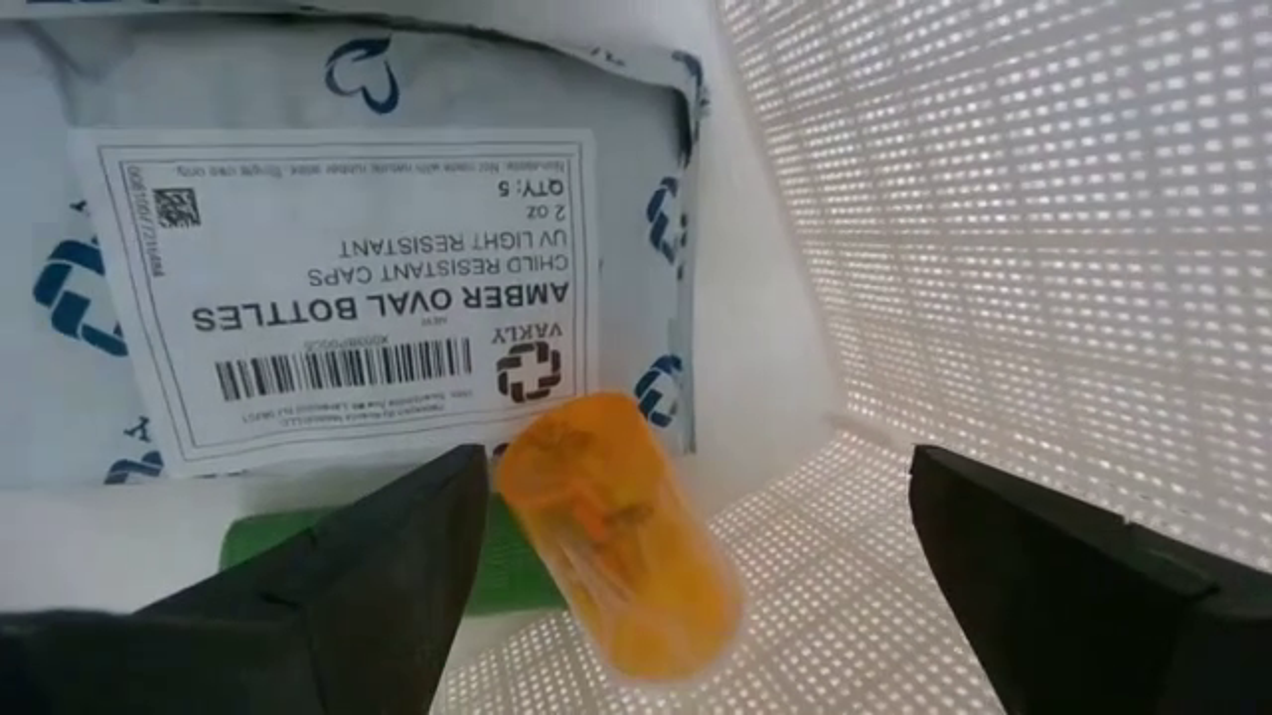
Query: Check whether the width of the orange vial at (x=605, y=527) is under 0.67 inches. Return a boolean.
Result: False
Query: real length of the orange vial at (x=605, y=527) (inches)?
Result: 3.0 inches.
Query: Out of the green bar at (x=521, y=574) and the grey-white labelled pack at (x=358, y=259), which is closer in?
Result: The grey-white labelled pack.
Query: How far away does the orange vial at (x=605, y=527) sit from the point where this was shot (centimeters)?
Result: 15.7 centimeters.
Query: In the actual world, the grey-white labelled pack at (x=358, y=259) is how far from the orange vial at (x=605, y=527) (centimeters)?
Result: 8.4 centimeters.
